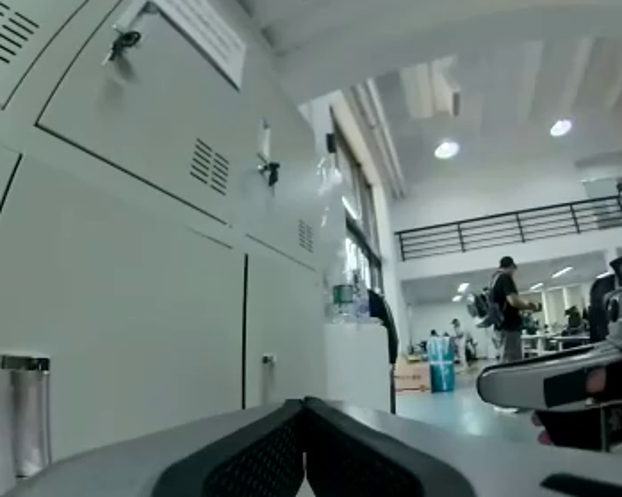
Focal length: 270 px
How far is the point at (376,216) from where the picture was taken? 572 cm, roughly.
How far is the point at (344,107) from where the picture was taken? 408 cm, roughly.
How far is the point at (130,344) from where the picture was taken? 20 cm, roughly.
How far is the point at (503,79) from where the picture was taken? 349 cm, roughly.
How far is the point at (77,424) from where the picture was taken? 14 cm, roughly.
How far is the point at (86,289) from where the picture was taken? 18 cm, roughly.
